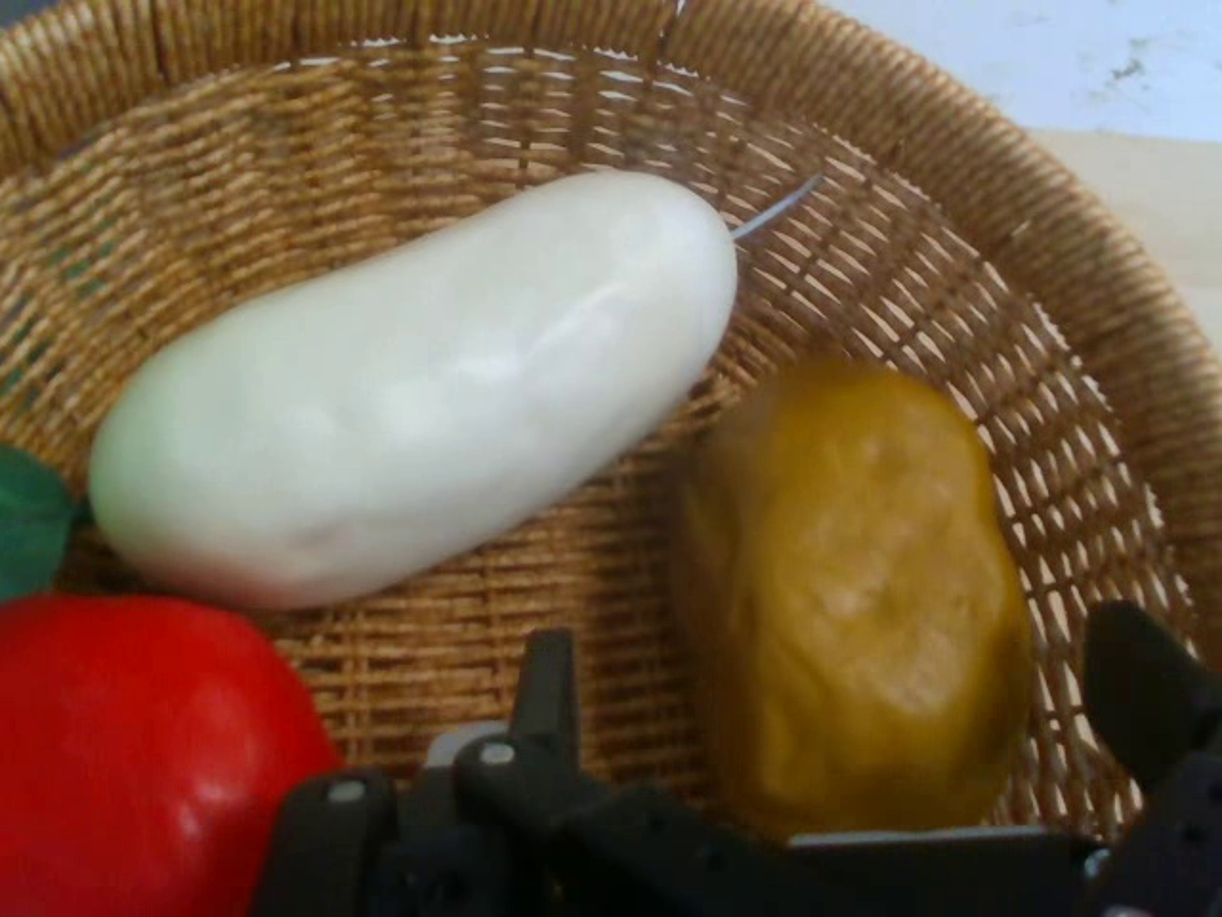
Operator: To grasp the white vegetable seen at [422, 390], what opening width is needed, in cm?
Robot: Roughly 5.6 centimeters
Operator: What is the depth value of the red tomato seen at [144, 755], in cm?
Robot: Roughly 15.8 centimeters
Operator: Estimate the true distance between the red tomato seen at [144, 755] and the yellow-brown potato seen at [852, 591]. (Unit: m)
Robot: Roughly 0.111 meters
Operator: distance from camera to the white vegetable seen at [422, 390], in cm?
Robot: Roughly 19.3 centimeters
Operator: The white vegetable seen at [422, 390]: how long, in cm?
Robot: Roughly 12.5 centimeters
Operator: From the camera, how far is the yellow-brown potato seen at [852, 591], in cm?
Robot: Roughly 19.3 centimeters
